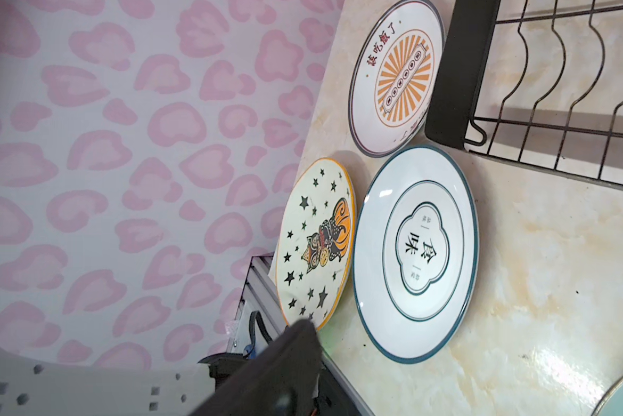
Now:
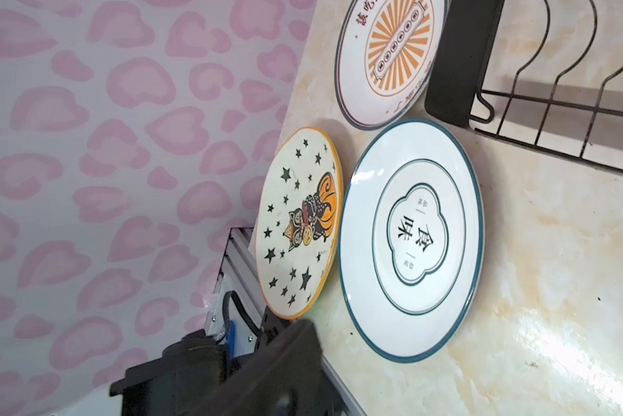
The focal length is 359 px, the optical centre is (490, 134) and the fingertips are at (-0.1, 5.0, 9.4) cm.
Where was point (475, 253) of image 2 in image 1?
[471, 261]
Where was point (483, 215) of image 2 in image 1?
[478, 226]
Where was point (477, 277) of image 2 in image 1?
[473, 281]
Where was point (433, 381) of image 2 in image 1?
[438, 381]
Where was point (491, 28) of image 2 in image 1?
[481, 63]
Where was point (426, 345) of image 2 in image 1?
[430, 346]
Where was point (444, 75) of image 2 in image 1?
[442, 105]
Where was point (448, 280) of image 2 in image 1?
[449, 287]
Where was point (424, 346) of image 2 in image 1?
[428, 347]
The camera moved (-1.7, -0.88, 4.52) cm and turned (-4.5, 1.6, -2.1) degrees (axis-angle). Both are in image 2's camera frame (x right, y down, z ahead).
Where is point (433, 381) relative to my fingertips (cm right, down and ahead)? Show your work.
In image 1: (438, 381)
Lens distortion: small
Corrected for the turn = (438, 381) rotated by (4.5, -1.6, 2.1) degrees = (422, 340)
Parallax in y = 340 - 381 = -41 px
Pixels from centre = 340 - 134 = 206 px
Depth = (focal length · move down - pixels from centre · move ahead) / parallax = (359 · (-0.88) - 206 · 4.52) / (-41) = (-315.92 - 931.12) / (-41) = -1247.04 / (-41) = 30.4 cm
Right of the camera ≈ -4.9 cm
Down from the camera ≈ 19.6 cm
Offset = (right, down, depth) - fingertips = (-4.9, 19.6, 30.4) - (-0.1, 5.0, 9.4) = (-4.8, 14.6, 21.0) cm
Would closing now pinch that exact spot? no
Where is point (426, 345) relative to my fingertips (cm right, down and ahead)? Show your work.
In image 1: (430, 346)
Lens distortion: small
Corrected for the turn = (430, 346) rotated by (4.5, -1.6, 2.1) degrees = (415, 308)
Parallax in y = 308 - 345 = -37 px
Pixels from centre = 308 - 134 = 174 px
Depth = (focal length · move down - pixels from centre · move ahead) / parallax = (359 · (-0.88) - 174 · 4.52) / (-37) = (-315.92 - 786.48) / (-37) = -1102.4 / (-37) = 29.8 cm
Right of the camera ≈ -5.3 cm
Down from the camera ≈ 16.5 cm
Offset = (right, down, depth) - fingertips = (-5.3, 16.5, 29.8) - (-0.1, 5.0, 9.4) = (-5.2, 11.5, 20.4) cm
Would closing now pinch that exact spot? no
